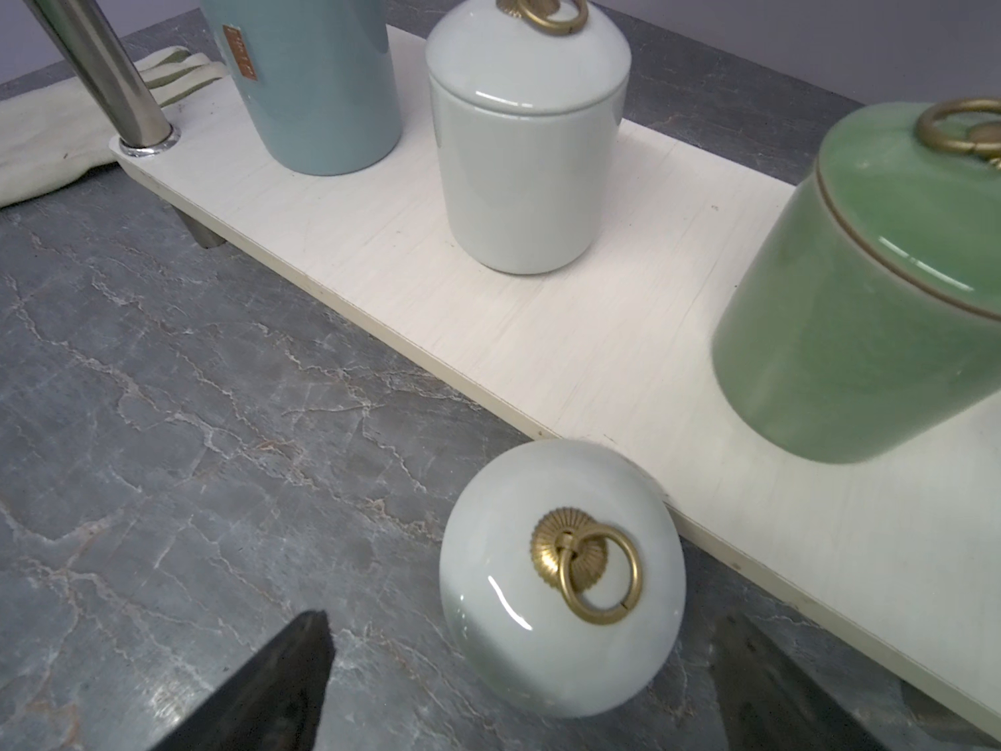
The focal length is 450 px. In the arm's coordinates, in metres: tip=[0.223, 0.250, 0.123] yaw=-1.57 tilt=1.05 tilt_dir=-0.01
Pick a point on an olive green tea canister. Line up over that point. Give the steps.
Olive green tea canister: pixel (957, 247)
Going straight down, the gripper lands at: (516, 654)
Offset right in the image ≈ 0.100 m
Offset up in the image ≈ 0.073 m
Image right, in the arm's axes = (cos(yaw), sin(yaw)) = (cos(-1.57), sin(-1.57)) = (0.001, -1.000)
Image up, in the arm's axes = (-sin(yaw), cos(yaw)) = (1.000, 0.001)
Move = offset right · image right + offset up · image up = 0.100 · (0.001, -1.000) + 0.073 · (1.000, 0.001) = (0.073, -0.100) m
Target = tip + move = (0.223, 0.250) + (0.073, -0.100) = (0.296, 0.150) m
Distance to move = √(0.073² + (-0.100)²) = 0.124 m
Already lined up (within 0.02 m)? 0.124 ≥ 0.02, so no
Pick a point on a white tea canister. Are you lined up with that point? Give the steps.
White tea canister: pixel (568, 637)
Going straight down, the gripper lands at: (516, 654)
Offset right in the image ≈ 0.013 m
Offset up in the image ≈ 0.004 m
Image right, in the arm's axes = (cos(yaw), sin(yaw)) = (cos(-1.57), sin(-1.57)) = (0.001, -1.000)
Image up, in the arm's axes = (-sin(yaw), cos(yaw)) = (1.000, 0.001)
Move = offset right · image right + offset up · image up = 0.013 · (0.001, -1.000) + 0.004 · (1.000, 0.001) = (0.004, -0.013) m
Target = tip + move = (0.223, 0.250) + (0.004, -0.013) = (0.227, 0.237) m
Distance to move = √(0.004² + (-0.013)²) = 0.014 m
Lined up (within 0.02 m)? 0.014 < 0.02, so yes
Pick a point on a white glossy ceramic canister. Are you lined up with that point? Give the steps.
White glossy ceramic canister: pixel (528, 73)
Going straight down, the gripper lands at: (516, 654)
Offset right in the image ≈ 0.001 m
Offset up in the image ≈ 0.150 m
Image right, in the arm's axes = (cos(yaw), sin(yaw)) = (cos(-1.57), sin(-1.57)) = (0.001, -1.000)
Image up, in the arm's axes = (-sin(yaw), cos(yaw)) = (1.000, 0.001)
Move = offset right · image right + offset up · image up = 0.001 · (0.001, -1.000) + 0.150 · (1.000, 0.001) = (0.150, -0.001) m
Target = tip + move = (0.223, 0.250) + (0.150, -0.001) = (0.373, 0.249) m
Distance to move = √(0.150² + (-0.001)²) = 0.150 m
Lined up (within 0.02 m)? 0.150 ≥ 0.02, so no
